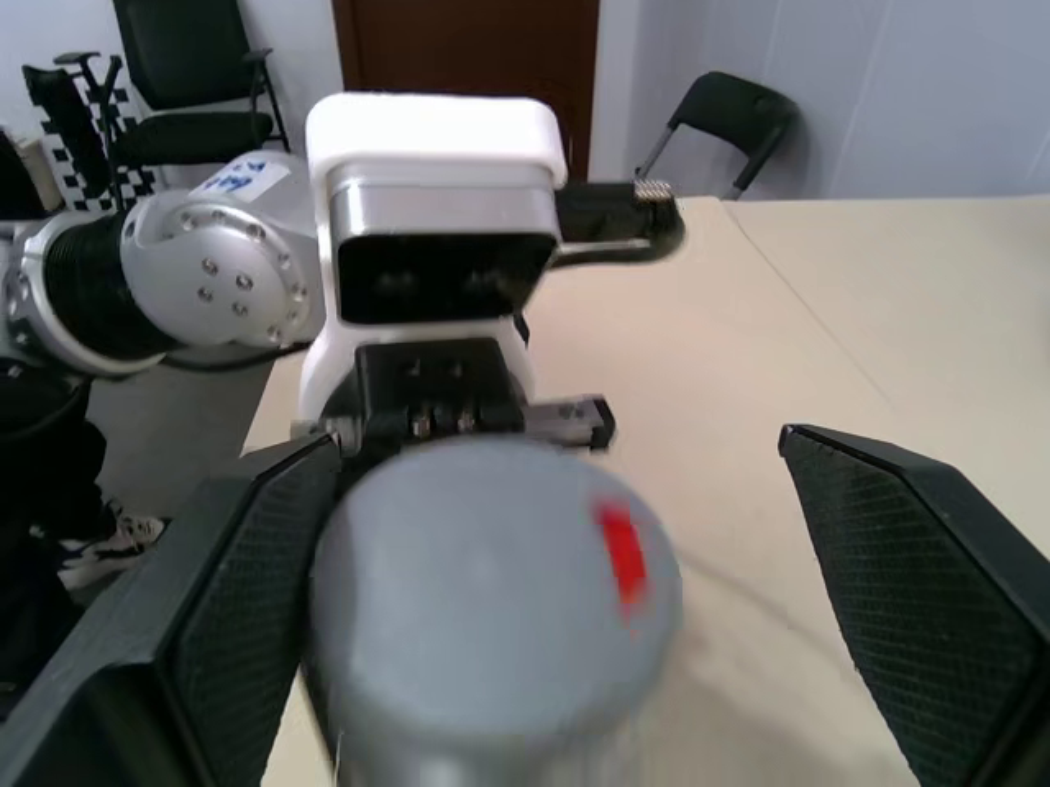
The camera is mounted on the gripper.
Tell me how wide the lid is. The physical width of the lid comes out to 1.9 inches.
